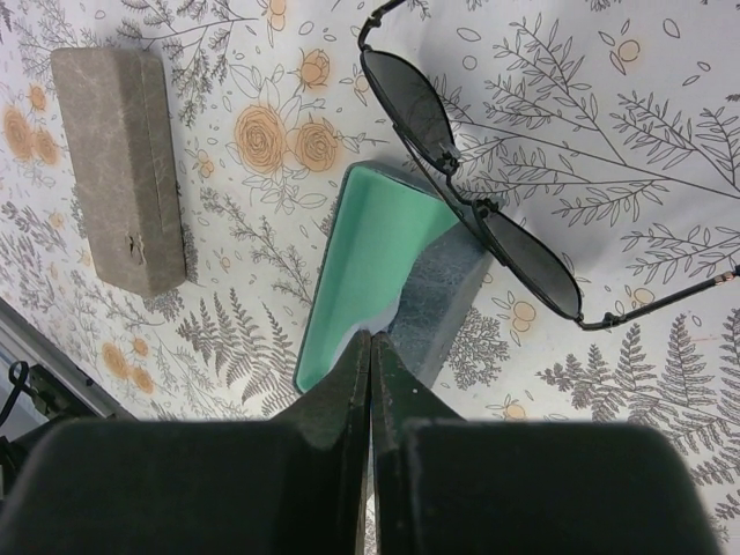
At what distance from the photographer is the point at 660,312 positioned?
0.640 ft

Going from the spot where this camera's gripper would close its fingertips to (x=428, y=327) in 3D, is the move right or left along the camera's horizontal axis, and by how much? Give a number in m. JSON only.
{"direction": "right", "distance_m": 0.020}

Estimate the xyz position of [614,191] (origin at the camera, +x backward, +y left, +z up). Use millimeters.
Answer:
(-188, -101, 38)

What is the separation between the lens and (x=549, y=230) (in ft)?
0.677

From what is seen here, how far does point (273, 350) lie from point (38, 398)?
38.7 cm

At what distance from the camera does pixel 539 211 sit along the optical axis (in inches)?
8.09

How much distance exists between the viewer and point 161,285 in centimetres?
32.2

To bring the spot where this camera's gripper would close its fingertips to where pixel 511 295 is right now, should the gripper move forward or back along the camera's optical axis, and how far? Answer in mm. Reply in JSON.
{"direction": "forward", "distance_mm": 76}

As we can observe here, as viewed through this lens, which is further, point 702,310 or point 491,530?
point 702,310

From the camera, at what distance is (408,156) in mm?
228

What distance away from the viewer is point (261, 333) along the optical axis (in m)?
0.324

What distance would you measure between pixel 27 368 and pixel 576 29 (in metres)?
0.626

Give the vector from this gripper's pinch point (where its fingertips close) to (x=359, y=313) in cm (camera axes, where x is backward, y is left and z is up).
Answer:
(-12.1, 0.8, 0.1)

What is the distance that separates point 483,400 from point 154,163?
0.254 metres

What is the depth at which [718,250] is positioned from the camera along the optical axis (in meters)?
0.178

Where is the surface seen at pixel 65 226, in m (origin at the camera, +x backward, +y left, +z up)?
(-0.406, 0.280, 0.051)

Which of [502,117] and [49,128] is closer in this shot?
[502,117]

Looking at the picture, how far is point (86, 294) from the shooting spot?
1.404 ft

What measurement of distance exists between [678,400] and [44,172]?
0.493 metres

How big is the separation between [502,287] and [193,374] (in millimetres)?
280

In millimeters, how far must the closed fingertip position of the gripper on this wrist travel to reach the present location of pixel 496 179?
108

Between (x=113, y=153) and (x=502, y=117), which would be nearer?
(x=502, y=117)

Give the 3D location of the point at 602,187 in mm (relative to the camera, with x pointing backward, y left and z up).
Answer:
(-190, -96, 40)

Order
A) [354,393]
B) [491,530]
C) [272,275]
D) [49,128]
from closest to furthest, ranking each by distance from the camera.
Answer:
[491,530], [354,393], [272,275], [49,128]

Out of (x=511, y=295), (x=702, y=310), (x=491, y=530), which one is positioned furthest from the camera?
(x=511, y=295)

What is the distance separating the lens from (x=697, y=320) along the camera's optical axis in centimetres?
18.9

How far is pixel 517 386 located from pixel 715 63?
0.163 m
